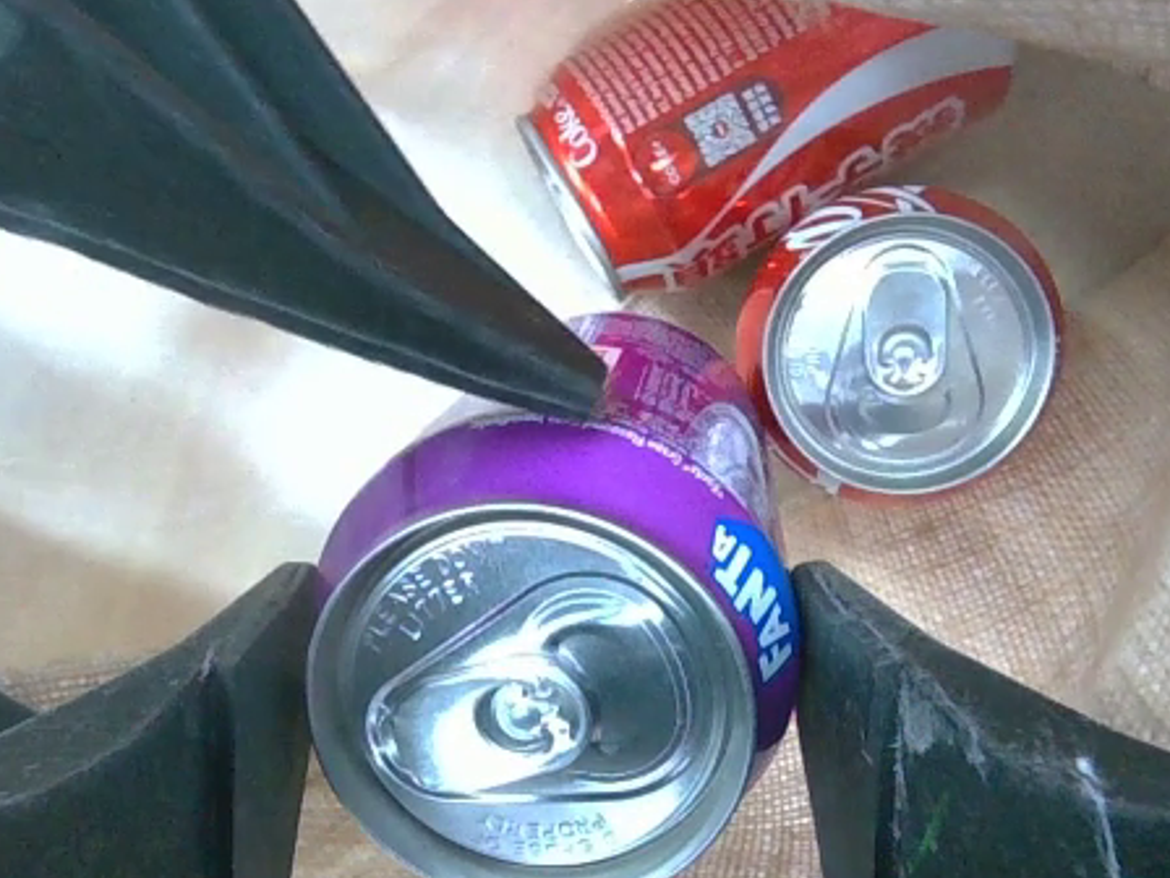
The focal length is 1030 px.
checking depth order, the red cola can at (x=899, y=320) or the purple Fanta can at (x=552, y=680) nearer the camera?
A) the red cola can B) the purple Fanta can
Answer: B
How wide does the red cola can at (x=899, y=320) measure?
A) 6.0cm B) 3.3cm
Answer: A
